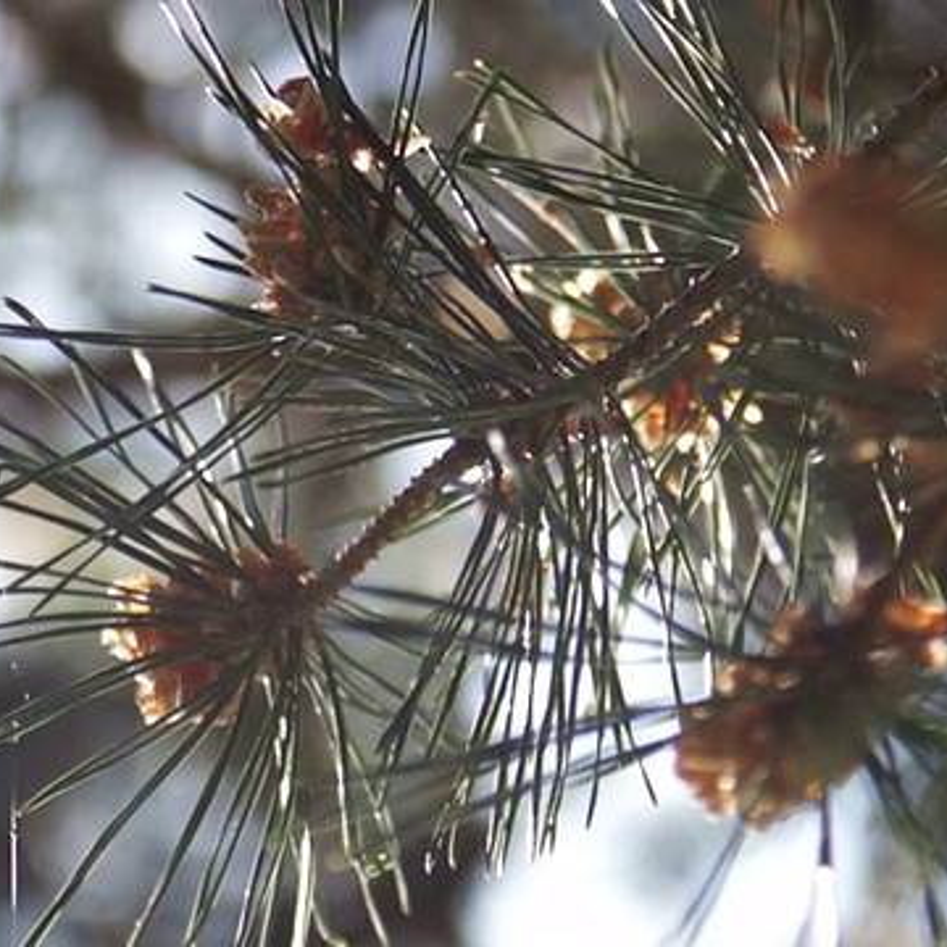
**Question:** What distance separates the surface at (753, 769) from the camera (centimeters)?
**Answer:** About 35.2 cm

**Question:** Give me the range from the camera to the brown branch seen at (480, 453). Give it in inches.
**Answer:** About 14.7 in

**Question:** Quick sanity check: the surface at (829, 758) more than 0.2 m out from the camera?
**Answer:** Yes

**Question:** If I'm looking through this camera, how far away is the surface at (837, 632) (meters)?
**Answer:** About 0.346 m

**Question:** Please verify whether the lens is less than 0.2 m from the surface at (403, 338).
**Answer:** No

